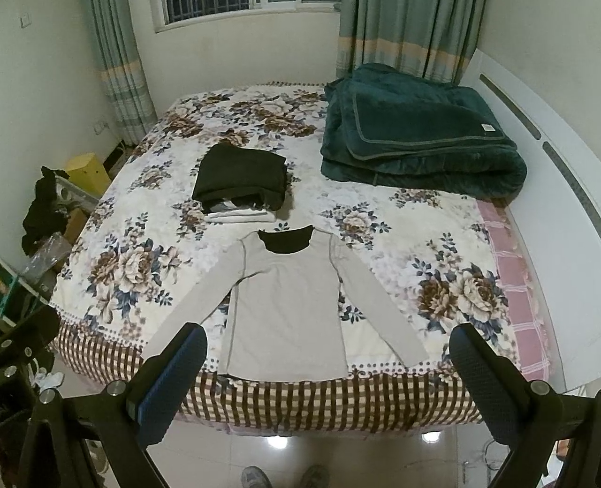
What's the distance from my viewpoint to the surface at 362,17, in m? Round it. 0.58
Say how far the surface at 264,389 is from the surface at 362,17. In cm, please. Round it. 83
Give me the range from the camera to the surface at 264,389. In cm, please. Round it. 25
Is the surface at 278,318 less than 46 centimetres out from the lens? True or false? true
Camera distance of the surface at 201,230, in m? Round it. 0.40
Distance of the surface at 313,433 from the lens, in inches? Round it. 10
